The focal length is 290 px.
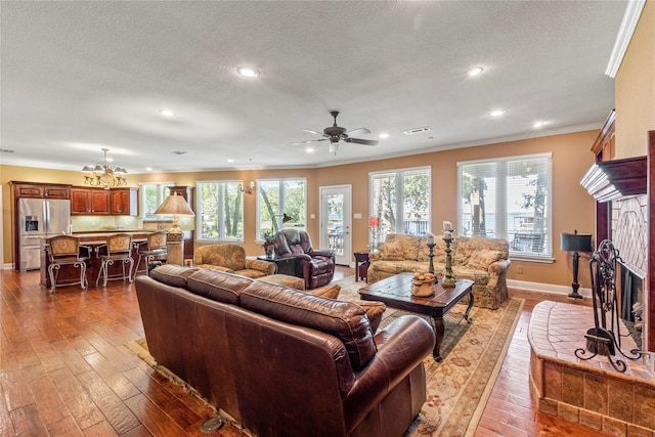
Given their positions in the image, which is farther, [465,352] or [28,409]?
[465,352]

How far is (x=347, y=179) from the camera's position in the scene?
7543mm

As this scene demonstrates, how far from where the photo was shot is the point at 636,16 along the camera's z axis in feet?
6.63

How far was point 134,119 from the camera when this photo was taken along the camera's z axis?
4203mm

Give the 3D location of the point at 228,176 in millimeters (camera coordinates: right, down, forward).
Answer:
(-2905, -1234, 8547)

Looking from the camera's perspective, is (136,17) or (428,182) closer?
(136,17)

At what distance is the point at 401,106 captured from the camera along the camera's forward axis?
3758mm

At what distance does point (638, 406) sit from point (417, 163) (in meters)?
5.20

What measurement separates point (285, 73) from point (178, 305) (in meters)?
2.28

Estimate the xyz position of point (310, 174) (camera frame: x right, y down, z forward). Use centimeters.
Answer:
(-47, -123, 810)

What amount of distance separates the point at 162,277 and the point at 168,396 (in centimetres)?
87

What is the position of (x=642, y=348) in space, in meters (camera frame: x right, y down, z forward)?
(2.12, 0.88, 1.96)

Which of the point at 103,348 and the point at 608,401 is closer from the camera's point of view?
the point at 608,401

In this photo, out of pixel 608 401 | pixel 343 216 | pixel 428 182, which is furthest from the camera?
pixel 343 216

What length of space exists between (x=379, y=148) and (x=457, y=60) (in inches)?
143

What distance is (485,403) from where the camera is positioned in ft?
6.77

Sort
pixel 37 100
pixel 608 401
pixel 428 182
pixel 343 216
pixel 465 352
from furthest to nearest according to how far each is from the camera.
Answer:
1. pixel 343 216
2. pixel 428 182
3. pixel 37 100
4. pixel 465 352
5. pixel 608 401

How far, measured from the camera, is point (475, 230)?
18.4ft

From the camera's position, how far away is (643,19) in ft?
6.46

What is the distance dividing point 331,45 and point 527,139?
4.36m

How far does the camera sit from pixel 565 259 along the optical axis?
478 centimetres

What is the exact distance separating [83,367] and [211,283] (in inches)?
67.5

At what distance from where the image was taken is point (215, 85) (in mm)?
3129
